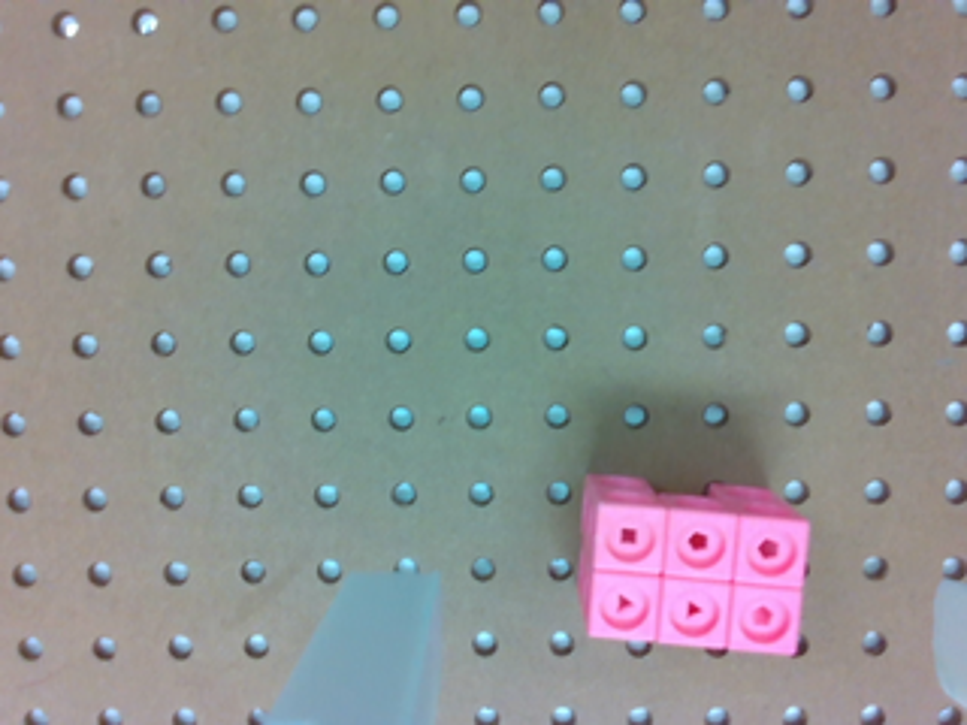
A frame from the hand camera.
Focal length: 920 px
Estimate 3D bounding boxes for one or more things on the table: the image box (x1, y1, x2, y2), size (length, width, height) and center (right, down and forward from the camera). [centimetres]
- pink toy block: [583, 474, 665, 574], [2.1, 2.1, 4.1], [3.9, 4.5, 27.2] cm
- pink toy block: [710, 483, 810, 586], [2.2, 2.1, 3.8], [7.8, 4.8, 27.2] cm

